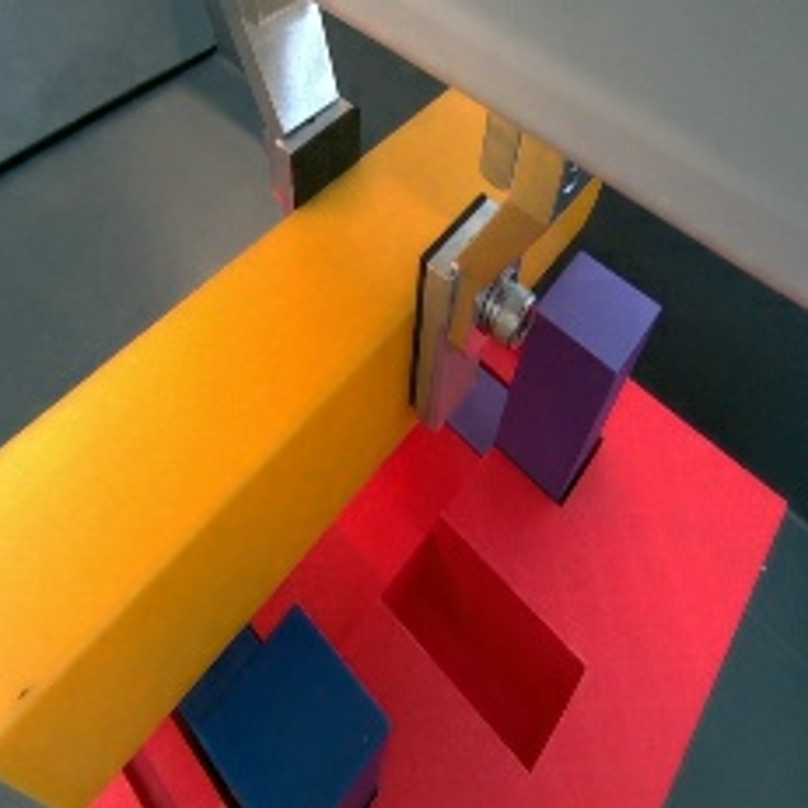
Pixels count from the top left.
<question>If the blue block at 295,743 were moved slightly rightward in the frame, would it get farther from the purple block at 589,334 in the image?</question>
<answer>no</answer>
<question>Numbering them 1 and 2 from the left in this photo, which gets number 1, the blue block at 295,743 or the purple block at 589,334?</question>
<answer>the blue block</answer>
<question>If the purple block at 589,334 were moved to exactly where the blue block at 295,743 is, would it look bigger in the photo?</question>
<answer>yes</answer>
